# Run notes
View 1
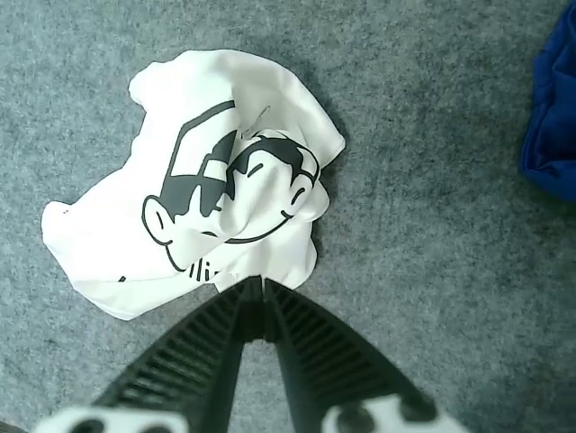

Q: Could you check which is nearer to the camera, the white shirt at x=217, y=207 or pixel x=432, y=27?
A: the white shirt at x=217, y=207
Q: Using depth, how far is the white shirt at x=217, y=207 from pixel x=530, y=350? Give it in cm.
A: ~20.8 cm
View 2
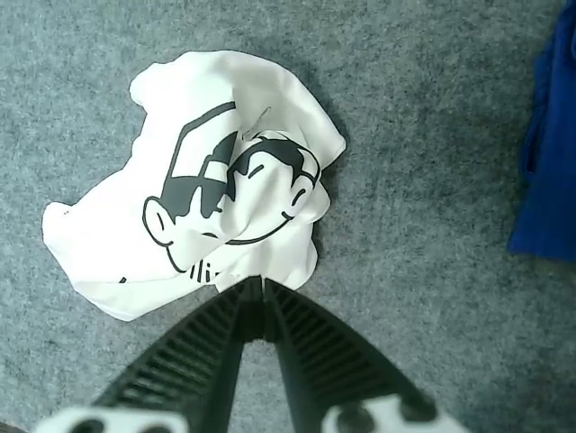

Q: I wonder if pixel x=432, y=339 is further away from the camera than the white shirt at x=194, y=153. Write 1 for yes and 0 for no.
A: 1
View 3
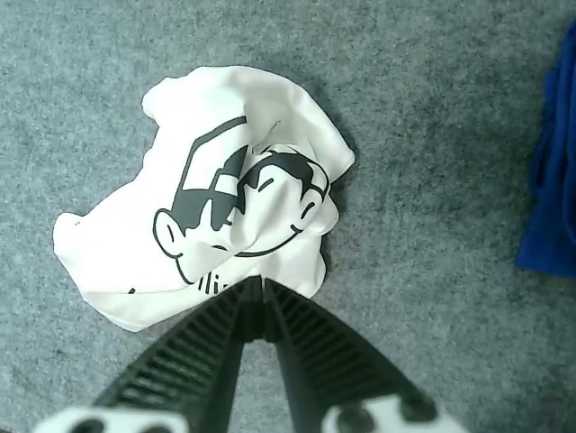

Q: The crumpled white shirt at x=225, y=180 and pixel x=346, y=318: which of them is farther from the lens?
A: pixel x=346, y=318
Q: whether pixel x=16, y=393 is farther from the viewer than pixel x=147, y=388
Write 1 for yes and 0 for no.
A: 1
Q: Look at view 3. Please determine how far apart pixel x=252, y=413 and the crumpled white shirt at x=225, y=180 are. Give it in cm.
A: ~17.9 cm
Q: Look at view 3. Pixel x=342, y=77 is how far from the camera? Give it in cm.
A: ~26.4 cm
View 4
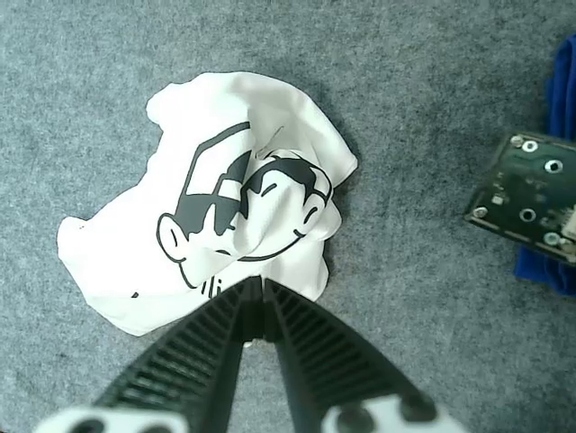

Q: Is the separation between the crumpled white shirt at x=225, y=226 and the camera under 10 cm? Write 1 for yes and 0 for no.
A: 0
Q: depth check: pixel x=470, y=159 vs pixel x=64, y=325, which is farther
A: pixel x=64, y=325
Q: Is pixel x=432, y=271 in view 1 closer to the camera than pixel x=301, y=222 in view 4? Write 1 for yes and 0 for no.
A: 0
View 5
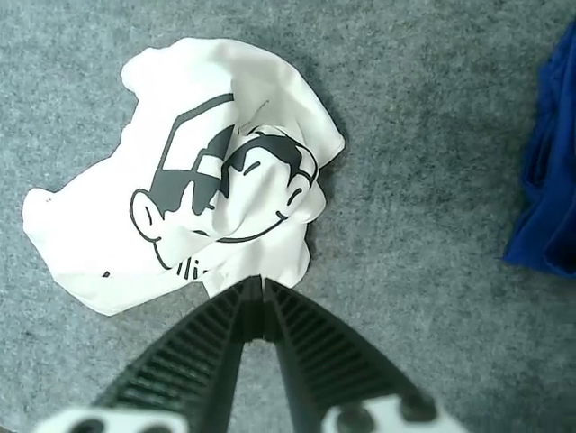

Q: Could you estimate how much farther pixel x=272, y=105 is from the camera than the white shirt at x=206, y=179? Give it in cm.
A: ~5.9 cm
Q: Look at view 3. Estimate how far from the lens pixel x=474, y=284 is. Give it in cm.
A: ~25.1 cm
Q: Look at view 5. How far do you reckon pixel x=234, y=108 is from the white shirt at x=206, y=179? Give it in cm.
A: ~3.5 cm
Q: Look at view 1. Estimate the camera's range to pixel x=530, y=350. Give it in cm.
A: ~24.8 cm
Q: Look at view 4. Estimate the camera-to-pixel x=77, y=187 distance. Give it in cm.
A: ~31.3 cm
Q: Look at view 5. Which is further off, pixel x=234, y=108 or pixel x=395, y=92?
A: pixel x=395, y=92
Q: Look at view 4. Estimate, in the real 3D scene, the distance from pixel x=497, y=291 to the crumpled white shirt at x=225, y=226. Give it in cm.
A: ~17.2 cm
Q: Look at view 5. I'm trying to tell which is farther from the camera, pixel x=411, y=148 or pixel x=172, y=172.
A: pixel x=411, y=148
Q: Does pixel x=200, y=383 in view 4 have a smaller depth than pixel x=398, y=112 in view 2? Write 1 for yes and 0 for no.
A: 1
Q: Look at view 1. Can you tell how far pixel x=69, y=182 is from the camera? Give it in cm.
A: ~30.5 cm
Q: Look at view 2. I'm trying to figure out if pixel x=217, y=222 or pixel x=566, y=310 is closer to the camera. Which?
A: pixel x=217, y=222
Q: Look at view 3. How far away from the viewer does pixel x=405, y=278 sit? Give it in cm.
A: ~25.9 cm
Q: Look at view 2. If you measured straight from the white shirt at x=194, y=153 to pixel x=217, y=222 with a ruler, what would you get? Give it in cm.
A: ~3.4 cm
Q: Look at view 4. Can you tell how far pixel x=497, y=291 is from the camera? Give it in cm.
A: ~24.8 cm
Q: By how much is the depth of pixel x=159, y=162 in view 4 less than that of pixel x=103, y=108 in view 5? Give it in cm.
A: 5.8 cm
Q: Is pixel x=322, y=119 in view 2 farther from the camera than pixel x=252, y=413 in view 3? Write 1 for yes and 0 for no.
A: 0
